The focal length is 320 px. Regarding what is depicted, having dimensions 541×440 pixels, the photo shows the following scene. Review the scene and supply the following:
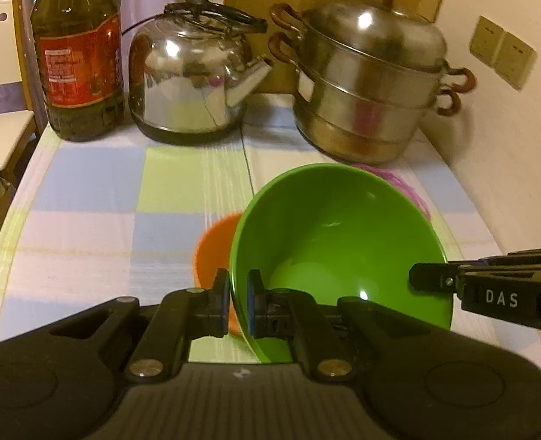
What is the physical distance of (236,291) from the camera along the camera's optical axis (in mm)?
142

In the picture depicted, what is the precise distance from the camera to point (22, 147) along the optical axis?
981 millimetres

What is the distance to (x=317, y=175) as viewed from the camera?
0.663 ft

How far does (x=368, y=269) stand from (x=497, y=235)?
0.498m

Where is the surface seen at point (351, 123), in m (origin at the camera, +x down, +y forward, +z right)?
(-0.160, 0.511, 0.138)

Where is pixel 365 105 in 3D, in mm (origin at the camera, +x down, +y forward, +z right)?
(-182, 481, 157)

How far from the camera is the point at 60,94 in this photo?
0.414m

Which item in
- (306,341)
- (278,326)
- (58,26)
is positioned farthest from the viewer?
(58,26)

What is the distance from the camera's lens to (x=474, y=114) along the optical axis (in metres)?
0.569

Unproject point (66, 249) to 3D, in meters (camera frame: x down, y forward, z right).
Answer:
(0.044, 0.371, -0.274)

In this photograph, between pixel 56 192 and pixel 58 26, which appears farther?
pixel 56 192

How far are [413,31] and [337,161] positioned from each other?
27.9 centimetres

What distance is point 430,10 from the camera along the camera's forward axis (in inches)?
23.03

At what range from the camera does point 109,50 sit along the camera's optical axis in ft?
1.384

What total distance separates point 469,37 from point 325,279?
2.191 feet

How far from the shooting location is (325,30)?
1.437ft

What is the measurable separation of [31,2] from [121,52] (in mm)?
1157

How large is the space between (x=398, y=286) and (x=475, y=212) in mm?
498

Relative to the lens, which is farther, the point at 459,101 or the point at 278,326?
the point at 459,101

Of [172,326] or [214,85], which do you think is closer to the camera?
[172,326]

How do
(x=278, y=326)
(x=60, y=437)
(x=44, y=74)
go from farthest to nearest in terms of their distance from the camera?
(x=44, y=74) > (x=278, y=326) > (x=60, y=437)

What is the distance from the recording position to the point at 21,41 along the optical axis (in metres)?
0.838

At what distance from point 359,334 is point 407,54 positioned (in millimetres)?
480
